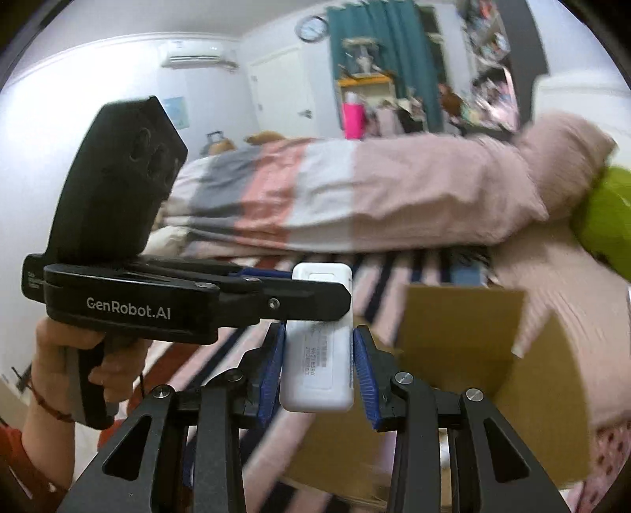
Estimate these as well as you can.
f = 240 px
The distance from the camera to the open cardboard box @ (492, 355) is 182 millimetres.
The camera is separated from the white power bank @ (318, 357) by 106 millimetres.
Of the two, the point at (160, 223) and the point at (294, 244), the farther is the point at (160, 223).
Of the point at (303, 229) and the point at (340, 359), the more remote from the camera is the point at (303, 229).
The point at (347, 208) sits 522 millimetres from the camera.
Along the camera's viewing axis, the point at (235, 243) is 655 millimetres out.
